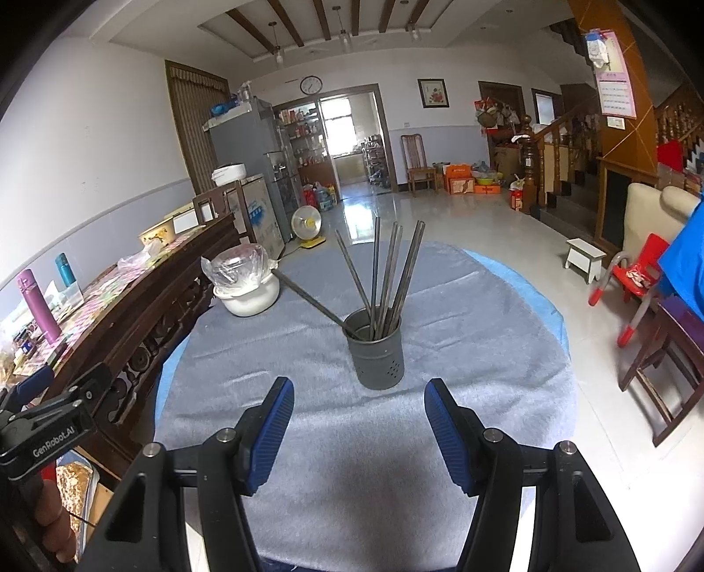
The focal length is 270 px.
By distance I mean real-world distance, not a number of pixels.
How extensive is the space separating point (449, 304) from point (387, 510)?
1.327 feet

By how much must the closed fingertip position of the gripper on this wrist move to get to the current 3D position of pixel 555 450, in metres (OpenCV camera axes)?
(0.064, 0.009, -0.068)

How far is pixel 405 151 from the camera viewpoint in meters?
3.915

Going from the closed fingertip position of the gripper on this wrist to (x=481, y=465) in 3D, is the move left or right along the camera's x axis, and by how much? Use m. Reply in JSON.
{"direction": "right", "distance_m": 0.037}

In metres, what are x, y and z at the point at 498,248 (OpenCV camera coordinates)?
(1.199, -0.524, 2.023)

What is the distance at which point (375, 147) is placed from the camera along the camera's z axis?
13.813ft

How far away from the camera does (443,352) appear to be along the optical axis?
0.427 m

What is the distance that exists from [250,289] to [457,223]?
261.8 cm

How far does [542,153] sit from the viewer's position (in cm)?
207.0

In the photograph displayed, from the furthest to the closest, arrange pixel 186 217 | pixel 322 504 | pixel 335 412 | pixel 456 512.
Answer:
pixel 186 217
pixel 335 412
pixel 322 504
pixel 456 512

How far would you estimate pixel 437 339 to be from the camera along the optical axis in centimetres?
45.7

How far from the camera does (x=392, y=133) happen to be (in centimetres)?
380.1

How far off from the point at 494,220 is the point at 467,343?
275.0cm

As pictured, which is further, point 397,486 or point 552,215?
point 552,215

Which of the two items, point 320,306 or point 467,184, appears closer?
point 320,306

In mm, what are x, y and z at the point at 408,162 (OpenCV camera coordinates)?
(872, -2512, 4024)

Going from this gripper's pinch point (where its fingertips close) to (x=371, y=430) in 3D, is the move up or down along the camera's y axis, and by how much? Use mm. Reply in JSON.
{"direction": "down", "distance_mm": 124}

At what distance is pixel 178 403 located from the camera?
42.7cm

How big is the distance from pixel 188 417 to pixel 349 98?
501.7 cm

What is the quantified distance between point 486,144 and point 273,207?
12.776 ft

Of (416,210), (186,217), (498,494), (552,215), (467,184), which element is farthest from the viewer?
(467,184)

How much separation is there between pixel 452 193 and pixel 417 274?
3837 millimetres

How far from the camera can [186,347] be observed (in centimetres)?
57.9

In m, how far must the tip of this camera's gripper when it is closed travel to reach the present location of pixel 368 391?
0.280

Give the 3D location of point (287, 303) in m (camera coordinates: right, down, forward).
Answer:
(-0.172, -0.017, 0.661)

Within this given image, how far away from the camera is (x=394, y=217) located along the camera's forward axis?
320.5cm
